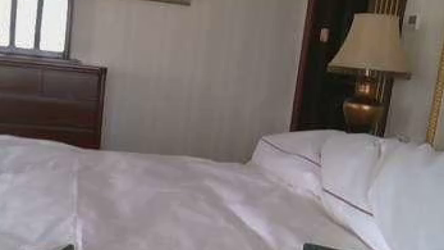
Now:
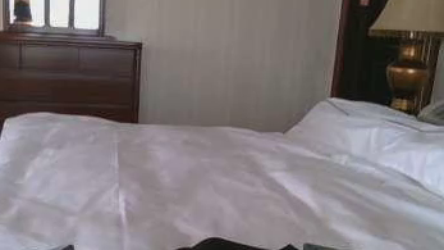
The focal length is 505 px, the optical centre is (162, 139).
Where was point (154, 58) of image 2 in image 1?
[118, 83]
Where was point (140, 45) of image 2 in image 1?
[104, 70]
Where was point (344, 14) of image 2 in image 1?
[305, 50]
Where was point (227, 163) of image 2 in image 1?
[186, 193]
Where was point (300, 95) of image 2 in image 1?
[260, 125]
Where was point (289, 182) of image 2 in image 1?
[246, 215]
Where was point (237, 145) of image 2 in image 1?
[197, 175]
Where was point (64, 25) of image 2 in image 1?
[29, 46]
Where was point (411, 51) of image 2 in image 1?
[366, 89]
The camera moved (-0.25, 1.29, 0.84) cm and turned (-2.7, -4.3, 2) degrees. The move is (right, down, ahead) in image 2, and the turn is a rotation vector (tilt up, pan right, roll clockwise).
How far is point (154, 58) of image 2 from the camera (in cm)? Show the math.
Same point in image 1: (118, 83)
Lens distortion: small
Without the rotation = (118, 83) rotated by (2.7, 4.3, -2) degrees = (154, 60)
Shift in y = 60 - 58 = 2 px, too small to triangulate
Depth ≈ 371.6 cm
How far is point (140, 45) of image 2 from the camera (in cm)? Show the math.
Same point in image 1: (104, 70)
Lens distortion: small
Without the rotation = (104, 70) rotated by (2.7, 4.3, -2) degrees = (139, 47)
Shift in y = 47 - 45 = 2 px, too small to triangulate
Depth ≈ 322.8 cm
